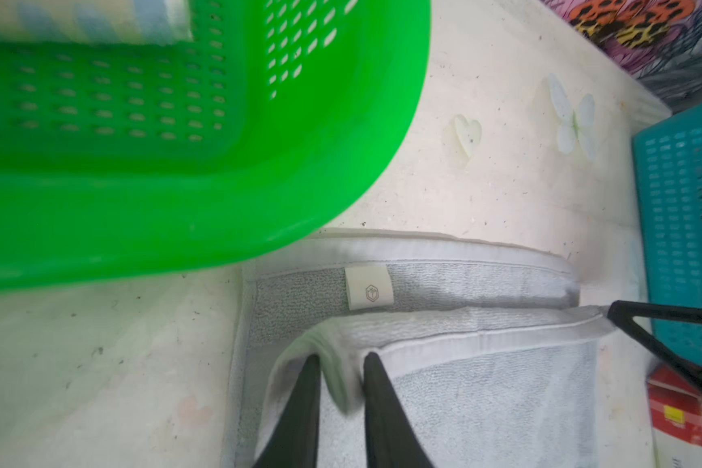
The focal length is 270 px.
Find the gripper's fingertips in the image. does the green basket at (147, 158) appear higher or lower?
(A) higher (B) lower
A
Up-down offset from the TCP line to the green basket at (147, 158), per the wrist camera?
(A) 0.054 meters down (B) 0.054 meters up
B
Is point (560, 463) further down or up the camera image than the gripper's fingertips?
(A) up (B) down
B
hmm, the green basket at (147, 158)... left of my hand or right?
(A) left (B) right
A
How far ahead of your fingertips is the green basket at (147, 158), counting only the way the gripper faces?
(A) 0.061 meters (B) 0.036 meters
A
